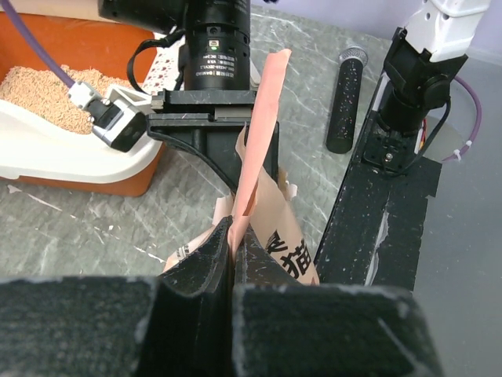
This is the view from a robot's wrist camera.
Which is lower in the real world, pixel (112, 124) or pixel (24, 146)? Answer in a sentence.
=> Pixel (24, 146) is lower.
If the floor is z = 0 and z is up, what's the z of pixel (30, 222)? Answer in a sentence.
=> It's 0.00 m up.
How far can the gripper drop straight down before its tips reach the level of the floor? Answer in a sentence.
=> The tips are 0.23 m up.
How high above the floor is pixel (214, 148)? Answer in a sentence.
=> It's 0.18 m up.
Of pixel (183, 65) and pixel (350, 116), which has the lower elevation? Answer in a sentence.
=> It's pixel (350, 116).
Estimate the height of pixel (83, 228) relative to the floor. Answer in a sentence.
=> Its height is 0.00 m.
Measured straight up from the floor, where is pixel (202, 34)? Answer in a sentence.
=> It's 0.23 m up.
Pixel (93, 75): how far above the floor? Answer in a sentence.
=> It's 0.03 m up.
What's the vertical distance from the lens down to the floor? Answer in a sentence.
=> It's 0.37 m up.
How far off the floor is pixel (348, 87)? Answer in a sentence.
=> It's 0.03 m up.
